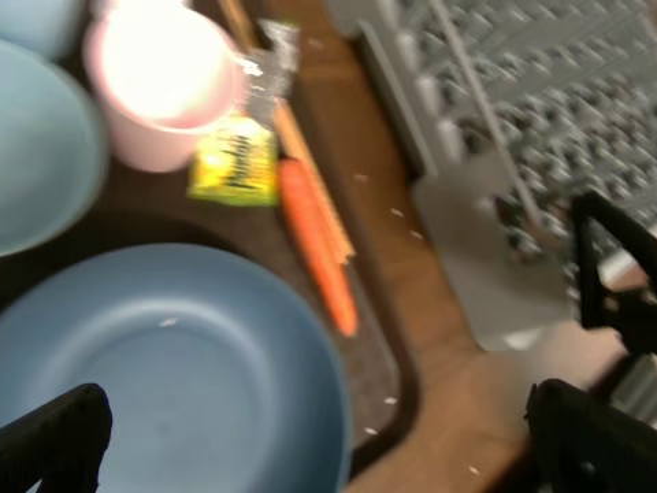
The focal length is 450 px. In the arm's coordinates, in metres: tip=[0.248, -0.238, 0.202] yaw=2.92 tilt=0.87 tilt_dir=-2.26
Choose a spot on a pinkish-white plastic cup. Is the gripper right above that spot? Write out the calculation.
Pinkish-white plastic cup: pixel (155, 45)
Spot straight below the gripper: (156, 389)
Error right in the image ~ -0.032 m
Error up in the image ~ 0.181 m
Image right, in the arm's axes = (cos(yaw), sin(yaw)) = (cos(2.92), sin(2.92)) = (-0.976, 0.220)
Image up, in the arm's axes = (-sin(yaw), cos(yaw)) = (-0.220, -0.976)
Move = error right * image right + error up * image up = -0.032 * (-0.976, 0.220) + 0.181 * (-0.220, -0.976) = (-0.009, -0.184) m
New position = tip + move = (0.248, -0.238) + (-0.009, -0.184) = (0.239, -0.422) m
Distance to move = sqrt((-0.009)**2 + (-0.184)**2) = 0.184 m
Lined up (within 0.02 m)? 0.184 >= 0.02, so no
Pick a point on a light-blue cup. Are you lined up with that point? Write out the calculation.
Light-blue cup: pixel (33, 22)
Spot straight below the gripper: (156, 389)
Error right in the image ~ -0.093 m
Error up in the image ~ 0.188 m
Image right, in the arm's axes = (cos(yaw), sin(yaw)) = (cos(2.92), sin(2.92)) = (-0.976, 0.220)
Image up, in the arm's axes = (-sin(yaw), cos(yaw)) = (-0.220, -0.976)
Move = error right * image right + error up * image up = -0.093 * (-0.976, 0.220) + 0.188 * (-0.220, -0.976) = (0.049, -0.204) m
New position = tip + move = (0.248, -0.238) + (0.049, -0.204) = (0.297, -0.442) m
Distance to move = sqrt(0.049**2 + (-0.204)**2) = 0.210 m
Lined up (within 0.02 m)? 0.210 >= 0.02, so no
